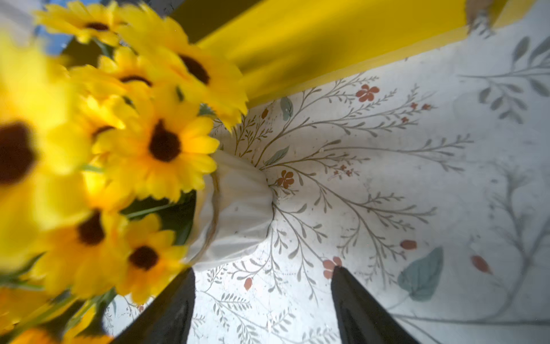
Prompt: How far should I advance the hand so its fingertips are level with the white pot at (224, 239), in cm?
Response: 3.1 centimetres

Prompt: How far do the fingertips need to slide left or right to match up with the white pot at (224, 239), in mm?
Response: left by 28 millimetres

